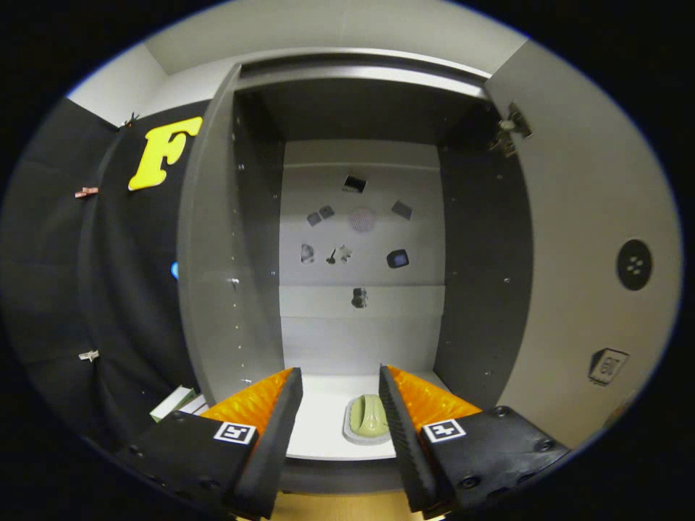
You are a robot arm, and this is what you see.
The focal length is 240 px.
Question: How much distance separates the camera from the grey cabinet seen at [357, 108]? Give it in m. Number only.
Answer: 0.313

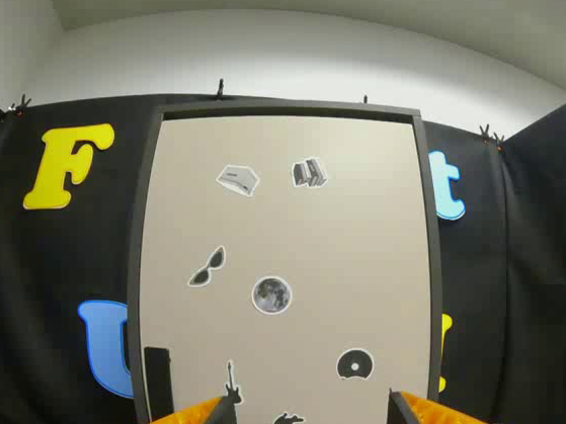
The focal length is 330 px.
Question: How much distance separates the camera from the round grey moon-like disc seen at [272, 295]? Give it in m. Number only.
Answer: 0.341

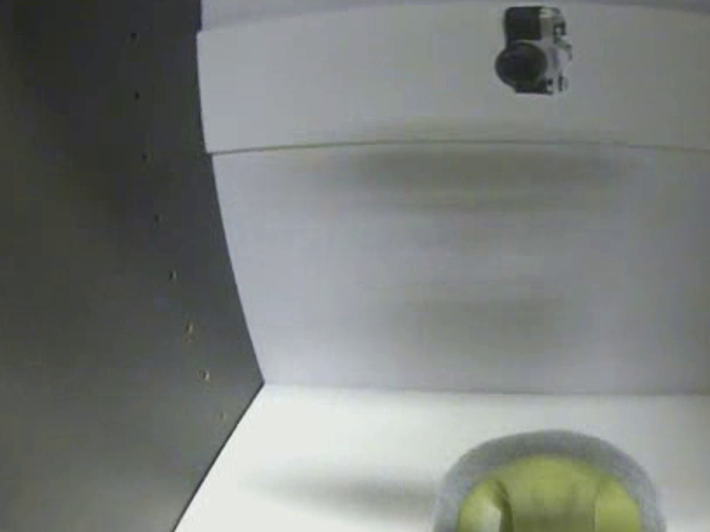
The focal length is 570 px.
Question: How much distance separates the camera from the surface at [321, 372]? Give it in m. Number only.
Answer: 0.330

